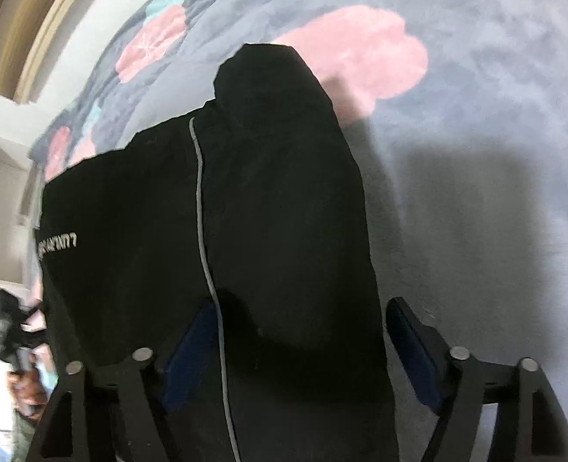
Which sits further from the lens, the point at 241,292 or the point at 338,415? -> the point at 241,292
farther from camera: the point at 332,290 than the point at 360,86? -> no
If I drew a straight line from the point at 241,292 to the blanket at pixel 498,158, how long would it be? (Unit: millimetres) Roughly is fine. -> 154 mm
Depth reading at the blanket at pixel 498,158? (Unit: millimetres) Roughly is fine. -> 108 mm
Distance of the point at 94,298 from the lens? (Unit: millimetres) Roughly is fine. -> 146 mm
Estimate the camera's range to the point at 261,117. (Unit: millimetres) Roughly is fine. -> 151 mm
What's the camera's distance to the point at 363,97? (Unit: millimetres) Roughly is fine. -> 158 mm
